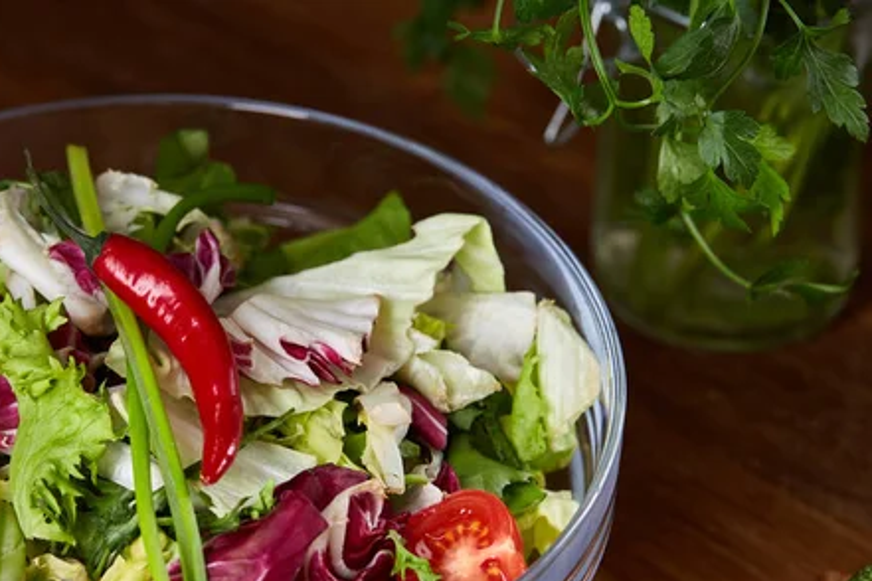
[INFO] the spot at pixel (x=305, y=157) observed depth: 72 cm
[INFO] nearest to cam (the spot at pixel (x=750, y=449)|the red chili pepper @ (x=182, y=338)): The red chili pepper @ (x=182, y=338)
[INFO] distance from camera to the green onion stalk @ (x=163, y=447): 56 cm
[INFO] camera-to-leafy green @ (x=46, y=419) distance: 57 cm
